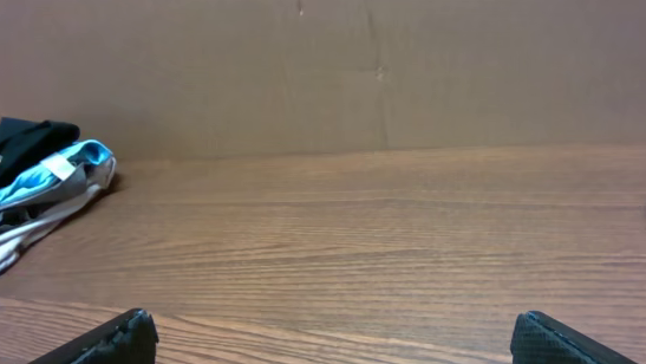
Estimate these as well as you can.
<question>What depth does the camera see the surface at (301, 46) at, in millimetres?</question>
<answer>Its depth is about 588 millimetres.</answer>
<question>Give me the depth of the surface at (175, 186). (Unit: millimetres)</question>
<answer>The surface at (175, 186) sits about 677 millimetres away.</answer>
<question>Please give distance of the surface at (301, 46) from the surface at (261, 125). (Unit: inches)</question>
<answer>Close to 6.5 inches.</answer>
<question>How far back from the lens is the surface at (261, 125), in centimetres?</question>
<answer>It's about 68.7 centimetres away.</answer>
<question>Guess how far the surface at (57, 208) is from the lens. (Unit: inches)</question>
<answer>Somewhere near 24.1 inches.</answer>
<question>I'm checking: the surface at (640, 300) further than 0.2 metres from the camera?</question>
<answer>Yes.</answer>
